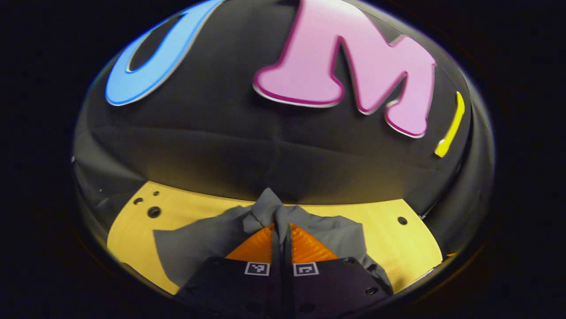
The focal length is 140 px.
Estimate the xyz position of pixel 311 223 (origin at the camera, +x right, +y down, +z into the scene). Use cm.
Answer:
(7.2, 17.7, 33.2)

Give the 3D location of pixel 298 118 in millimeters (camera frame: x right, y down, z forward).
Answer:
(22, -74, 195)

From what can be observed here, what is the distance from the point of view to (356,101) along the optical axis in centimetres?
17.2

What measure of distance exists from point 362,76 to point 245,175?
0.294 meters

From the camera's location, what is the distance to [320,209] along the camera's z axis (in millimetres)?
399

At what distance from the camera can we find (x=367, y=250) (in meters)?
0.273

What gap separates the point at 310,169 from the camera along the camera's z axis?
276mm

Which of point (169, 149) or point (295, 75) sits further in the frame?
point (169, 149)

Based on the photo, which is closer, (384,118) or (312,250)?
(312,250)

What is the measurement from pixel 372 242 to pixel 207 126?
0.520 metres

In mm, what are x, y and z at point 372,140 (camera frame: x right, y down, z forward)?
(166, -49, 224)

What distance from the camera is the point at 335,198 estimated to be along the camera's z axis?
375 mm

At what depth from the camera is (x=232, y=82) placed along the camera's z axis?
0.505 feet

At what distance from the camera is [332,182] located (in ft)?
1.025

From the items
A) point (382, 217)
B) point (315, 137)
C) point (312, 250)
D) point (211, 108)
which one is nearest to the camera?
point (312, 250)

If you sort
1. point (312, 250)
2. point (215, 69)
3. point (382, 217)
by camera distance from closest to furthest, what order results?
1. point (312, 250)
2. point (215, 69)
3. point (382, 217)

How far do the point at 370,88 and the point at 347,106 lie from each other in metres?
0.054

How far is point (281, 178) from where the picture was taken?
294mm

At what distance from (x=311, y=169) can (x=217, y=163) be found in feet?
0.611

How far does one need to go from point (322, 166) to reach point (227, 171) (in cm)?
19.4

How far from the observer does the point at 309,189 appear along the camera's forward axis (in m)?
0.331

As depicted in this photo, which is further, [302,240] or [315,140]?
[315,140]

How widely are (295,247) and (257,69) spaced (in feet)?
0.728
